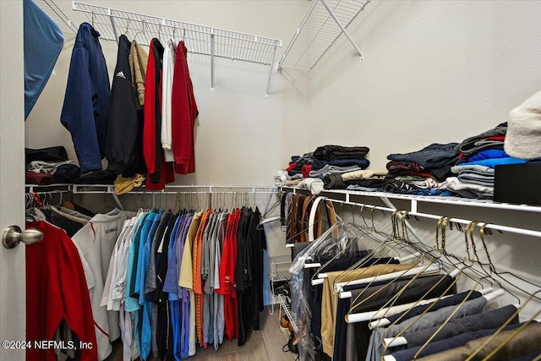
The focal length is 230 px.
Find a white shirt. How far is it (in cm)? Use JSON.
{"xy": [167, 99], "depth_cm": 120.2}
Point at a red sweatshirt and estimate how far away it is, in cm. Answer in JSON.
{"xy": [183, 116], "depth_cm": 118.7}
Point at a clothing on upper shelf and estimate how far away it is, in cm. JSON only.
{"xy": [87, 99], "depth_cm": 110.7}
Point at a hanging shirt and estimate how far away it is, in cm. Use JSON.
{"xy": [155, 123], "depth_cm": 118.0}
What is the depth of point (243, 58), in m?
1.744
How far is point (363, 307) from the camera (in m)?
0.646
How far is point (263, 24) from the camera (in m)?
1.782
